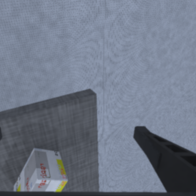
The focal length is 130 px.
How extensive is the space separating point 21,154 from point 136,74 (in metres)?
1.516

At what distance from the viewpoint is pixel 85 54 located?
117.6 centimetres

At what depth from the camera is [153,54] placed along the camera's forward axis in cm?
158.8

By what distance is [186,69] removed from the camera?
78.30 inches

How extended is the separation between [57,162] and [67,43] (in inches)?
39.76

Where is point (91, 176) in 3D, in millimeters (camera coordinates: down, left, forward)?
(193, 23, 352)

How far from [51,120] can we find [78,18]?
1.041m

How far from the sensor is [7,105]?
3.290ft

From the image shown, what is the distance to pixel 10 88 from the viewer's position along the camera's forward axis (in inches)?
37.67

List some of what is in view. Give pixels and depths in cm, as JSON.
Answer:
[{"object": "box", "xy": [42, 173], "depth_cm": 19.7}]

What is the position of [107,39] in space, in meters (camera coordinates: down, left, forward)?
(-0.538, -0.065, 1.222)

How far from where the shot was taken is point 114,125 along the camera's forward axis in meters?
1.805

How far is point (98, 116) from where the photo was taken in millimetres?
1600

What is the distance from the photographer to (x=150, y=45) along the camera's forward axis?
1.513 metres
